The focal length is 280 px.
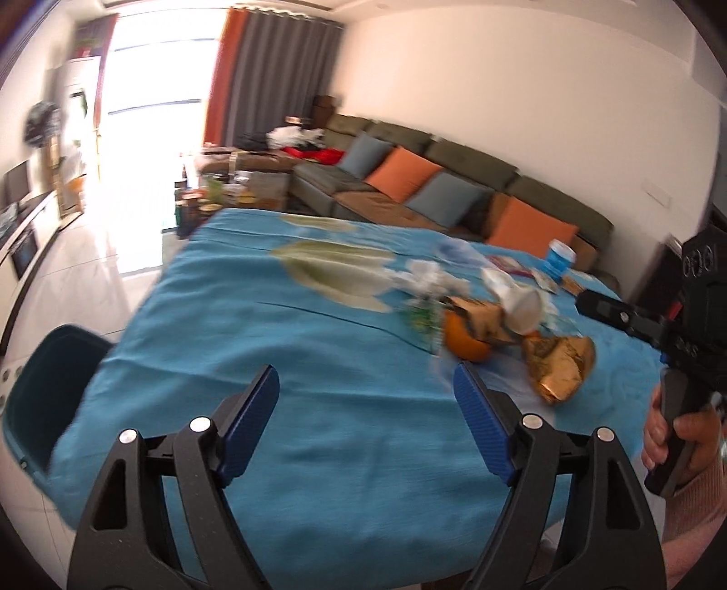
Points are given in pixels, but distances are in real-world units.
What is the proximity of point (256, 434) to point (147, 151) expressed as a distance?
4046mm

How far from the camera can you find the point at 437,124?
6.598ft

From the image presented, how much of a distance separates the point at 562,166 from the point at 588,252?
2.085ft

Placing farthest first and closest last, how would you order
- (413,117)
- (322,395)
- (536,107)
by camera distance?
(413,117)
(536,107)
(322,395)

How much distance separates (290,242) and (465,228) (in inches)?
59.80

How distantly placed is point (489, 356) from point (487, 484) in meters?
0.140

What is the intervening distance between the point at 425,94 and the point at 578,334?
8.248 ft

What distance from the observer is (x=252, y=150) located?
8.007 ft

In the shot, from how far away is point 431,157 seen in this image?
1.905m

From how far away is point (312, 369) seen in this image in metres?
0.202

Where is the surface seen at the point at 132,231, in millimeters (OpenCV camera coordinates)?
(-1860, -487, 1598)

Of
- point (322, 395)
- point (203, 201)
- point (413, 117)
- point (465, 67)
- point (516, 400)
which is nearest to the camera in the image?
point (322, 395)

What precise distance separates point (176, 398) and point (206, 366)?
3.5cm

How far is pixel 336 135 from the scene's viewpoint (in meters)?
2.608

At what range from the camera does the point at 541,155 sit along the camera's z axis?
142.8cm

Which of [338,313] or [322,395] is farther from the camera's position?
[338,313]

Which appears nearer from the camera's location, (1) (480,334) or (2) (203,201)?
(1) (480,334)

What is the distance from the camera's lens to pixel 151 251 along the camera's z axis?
1468 millimetres

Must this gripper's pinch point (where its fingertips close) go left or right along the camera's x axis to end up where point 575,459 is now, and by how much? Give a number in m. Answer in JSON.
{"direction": "right", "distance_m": 0.061}

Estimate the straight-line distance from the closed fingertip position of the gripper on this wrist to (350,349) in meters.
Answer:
0.102

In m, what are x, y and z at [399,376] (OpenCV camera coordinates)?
(0.026, 0.067, 0.218)

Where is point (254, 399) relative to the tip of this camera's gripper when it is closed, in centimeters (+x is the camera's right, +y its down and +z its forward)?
(-3.8, 0.2, -4.4)

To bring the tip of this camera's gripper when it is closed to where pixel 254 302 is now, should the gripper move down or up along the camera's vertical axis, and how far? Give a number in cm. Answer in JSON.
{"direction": "up", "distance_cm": 2.6}

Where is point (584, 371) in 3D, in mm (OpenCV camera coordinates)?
(221, 80, 213)

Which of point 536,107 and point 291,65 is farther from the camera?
point 291,65

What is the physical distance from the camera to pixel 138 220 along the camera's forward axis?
174.1 cm

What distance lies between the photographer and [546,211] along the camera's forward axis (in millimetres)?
1355
